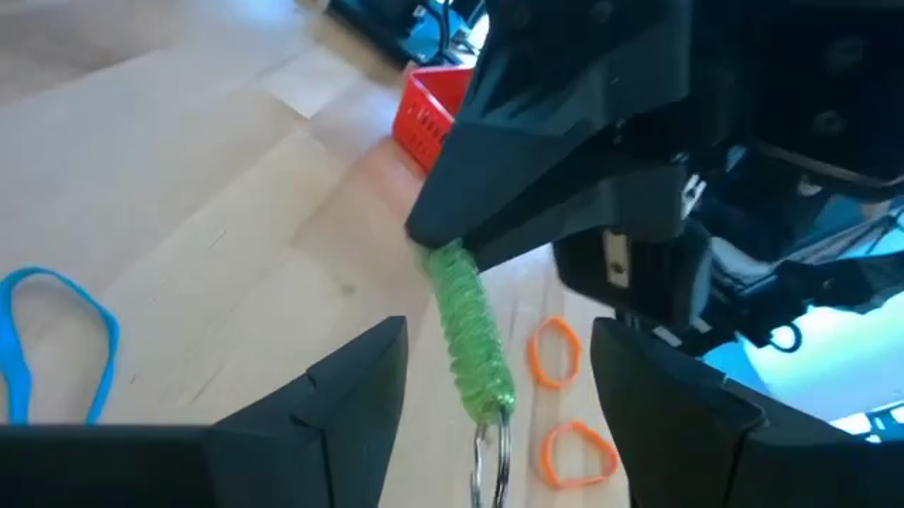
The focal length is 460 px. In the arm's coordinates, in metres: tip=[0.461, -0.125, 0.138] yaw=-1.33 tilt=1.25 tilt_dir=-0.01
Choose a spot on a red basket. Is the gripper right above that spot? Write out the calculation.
Red basket: pixel (421, 141)
Going straight down, the gripper lands at: (280, 502)
Gap right in the image ≈ 0.027 m
Gap up in the image ≈ 0.275 m
Image right, in the arm's axes = (cos(yaw), sin(yaw)) = (cos(-1.33), sin(-1.33)) = (0.238, -0.971)
Image up, in the arm's axes = (-sin(yaw), cos(yaw)) = (0.971, 0.238)
Move = gap right × image right + gap up × image up = 0.027 × (0.238, -0.971) + 0.275 × (0.971, 0.238) = (0.273, 0.039) m
Target = tip + move = (0.461, -0.125) + (0.273, 0.039) = (0.734, -0.086) m
Length of the move = √(0.273² + 0.039²) = 0.276 m
Lined up (within 0.02 m)? 0.276 ≥ 0.02, so no
